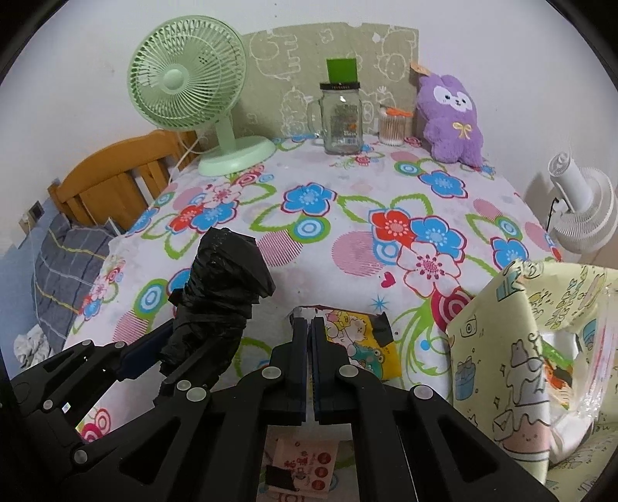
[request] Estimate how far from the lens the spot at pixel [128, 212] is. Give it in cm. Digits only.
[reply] 69.2
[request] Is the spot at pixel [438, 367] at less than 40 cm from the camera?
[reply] yep
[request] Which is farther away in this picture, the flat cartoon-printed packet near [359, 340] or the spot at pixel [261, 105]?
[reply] spot at pixel [261, 105]
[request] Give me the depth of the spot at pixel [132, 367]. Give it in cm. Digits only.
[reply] 9.6
